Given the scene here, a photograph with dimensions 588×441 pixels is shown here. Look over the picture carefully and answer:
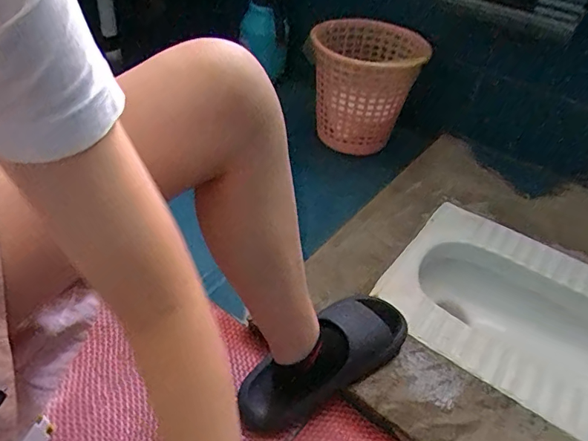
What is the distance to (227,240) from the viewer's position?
0.535m

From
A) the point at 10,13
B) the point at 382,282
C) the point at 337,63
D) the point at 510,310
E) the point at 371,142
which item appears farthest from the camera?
the point at 371,142

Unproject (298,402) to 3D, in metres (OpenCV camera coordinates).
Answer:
(0.006, 0.257, 0.642)

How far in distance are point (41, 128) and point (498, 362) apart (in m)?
0.693

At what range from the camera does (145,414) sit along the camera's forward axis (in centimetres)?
61.9

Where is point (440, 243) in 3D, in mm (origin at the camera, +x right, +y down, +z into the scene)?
(304, 49, 945)

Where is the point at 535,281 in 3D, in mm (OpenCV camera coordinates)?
(466, 117, 878)

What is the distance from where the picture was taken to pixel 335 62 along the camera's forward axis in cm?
101.0

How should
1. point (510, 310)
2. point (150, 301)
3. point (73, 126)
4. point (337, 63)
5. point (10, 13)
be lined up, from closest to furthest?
point (10, 13) → point (73, 126) → point (150, 301) → point (510, 310) → point (337, 63)

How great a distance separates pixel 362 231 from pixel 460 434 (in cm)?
40.6

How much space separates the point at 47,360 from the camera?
1.558 ft

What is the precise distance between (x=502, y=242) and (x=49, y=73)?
0.908 metres

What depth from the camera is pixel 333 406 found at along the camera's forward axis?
2.117 ft

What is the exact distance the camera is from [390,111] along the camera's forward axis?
3.534ft

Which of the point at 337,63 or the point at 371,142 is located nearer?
the point at 337,63

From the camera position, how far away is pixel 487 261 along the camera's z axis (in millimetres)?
918

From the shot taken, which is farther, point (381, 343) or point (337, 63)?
point (337, 63)

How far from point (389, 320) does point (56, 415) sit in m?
0.478

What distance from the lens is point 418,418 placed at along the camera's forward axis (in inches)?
24.67

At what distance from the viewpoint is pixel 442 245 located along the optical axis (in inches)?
37.12

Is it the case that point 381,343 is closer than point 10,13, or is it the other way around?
point 10,13

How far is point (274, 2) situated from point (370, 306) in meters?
0.859

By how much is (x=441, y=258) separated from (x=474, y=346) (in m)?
0.269
